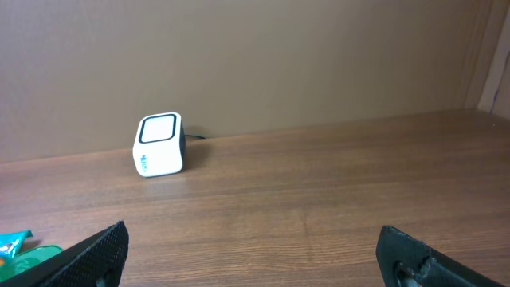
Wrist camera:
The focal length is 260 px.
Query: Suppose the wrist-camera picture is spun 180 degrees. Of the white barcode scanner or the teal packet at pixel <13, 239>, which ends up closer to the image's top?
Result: the teal packet
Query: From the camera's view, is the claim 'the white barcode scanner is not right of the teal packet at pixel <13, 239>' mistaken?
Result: yes
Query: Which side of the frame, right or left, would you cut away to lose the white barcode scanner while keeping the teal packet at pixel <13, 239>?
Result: right
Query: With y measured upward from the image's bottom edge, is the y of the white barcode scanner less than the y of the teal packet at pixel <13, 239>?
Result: no
